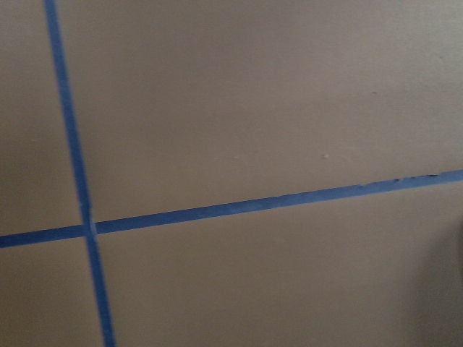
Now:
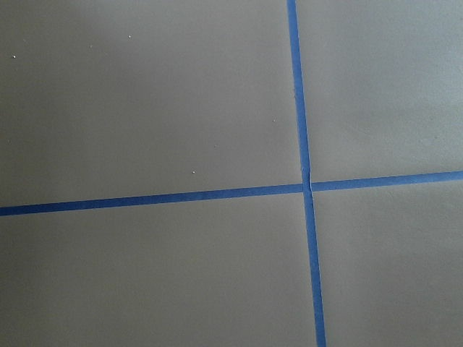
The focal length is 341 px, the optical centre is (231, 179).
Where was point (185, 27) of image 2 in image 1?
out of view
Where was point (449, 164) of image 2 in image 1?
[274, 185]
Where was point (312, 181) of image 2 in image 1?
[95, 221]
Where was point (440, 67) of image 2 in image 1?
[256, 56]
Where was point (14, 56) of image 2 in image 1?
out of view
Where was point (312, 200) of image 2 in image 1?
[96, 246]
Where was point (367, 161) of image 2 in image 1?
[167, 189]
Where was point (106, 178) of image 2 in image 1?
out of view
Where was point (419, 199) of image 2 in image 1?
[238, 234]
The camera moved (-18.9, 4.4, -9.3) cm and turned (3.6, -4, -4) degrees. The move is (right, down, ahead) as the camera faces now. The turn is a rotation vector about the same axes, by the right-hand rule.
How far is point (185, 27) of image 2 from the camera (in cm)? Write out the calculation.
In image 1: out of view, so can't triangulate
Estimated depth: about 39.7 cm
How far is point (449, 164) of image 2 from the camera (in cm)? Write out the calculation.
In image 1: (274, 185)
Lens distortion: small
Without the rotation = (274, 185) rotated by (-3.6, 4, 4) degrees = (297, 211)
Disparity in x = 297 - 449 = -152 px
Pixels from centre = 297 - 231 = 66 px
Depth = (focal length * move right - pixels from centre * move ahead) / disparity = (341 * (-18.9) - 66 * (-9.3)) / (-152) = (-6444.9 - (-613.8)) / (-152) = -5831.1 / (-152) = 38.4 cm
